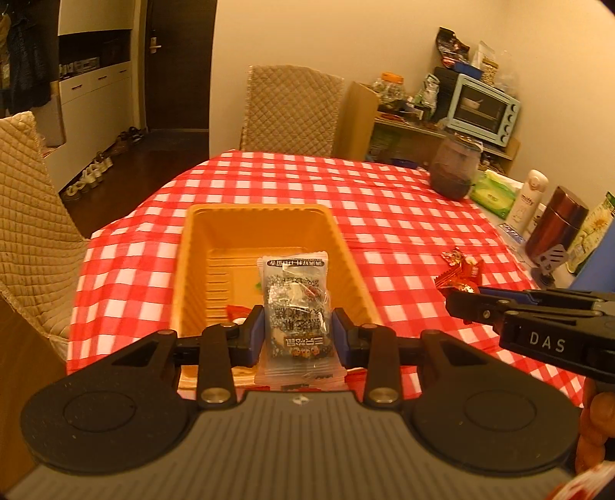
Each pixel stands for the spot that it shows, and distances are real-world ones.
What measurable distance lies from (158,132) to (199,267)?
316.6 centimetres

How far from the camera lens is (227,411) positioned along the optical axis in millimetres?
54

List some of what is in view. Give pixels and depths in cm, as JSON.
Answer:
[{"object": "yellow tray", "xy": [261, 214], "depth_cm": 42.8}, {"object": "dark jar", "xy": [456, 171], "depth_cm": 66.1}]

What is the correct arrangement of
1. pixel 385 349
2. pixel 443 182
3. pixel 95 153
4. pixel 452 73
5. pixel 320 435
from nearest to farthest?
pixel 320 435
pixel 385 349
pixel 443 182
pixel 452 73
pixel 95 153

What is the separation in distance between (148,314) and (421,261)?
0.45 meters

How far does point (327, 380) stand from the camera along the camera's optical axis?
0.14 meters

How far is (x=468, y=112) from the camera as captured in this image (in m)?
1.17

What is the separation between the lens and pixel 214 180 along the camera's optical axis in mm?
600

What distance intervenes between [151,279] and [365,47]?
4.831 feet

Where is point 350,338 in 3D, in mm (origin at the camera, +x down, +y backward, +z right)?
(37, -105, 20)

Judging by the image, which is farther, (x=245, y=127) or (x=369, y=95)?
(x=245, y=127)

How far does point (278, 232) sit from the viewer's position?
0.45m

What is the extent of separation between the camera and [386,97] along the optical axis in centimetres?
121.0

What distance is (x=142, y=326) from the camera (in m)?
0.31

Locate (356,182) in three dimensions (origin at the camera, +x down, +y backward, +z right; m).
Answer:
(-0.145, -0.677, 0.139)

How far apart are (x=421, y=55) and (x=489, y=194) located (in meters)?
1.04

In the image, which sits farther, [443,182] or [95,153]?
[95,153]

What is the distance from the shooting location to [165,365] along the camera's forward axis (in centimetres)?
7.3
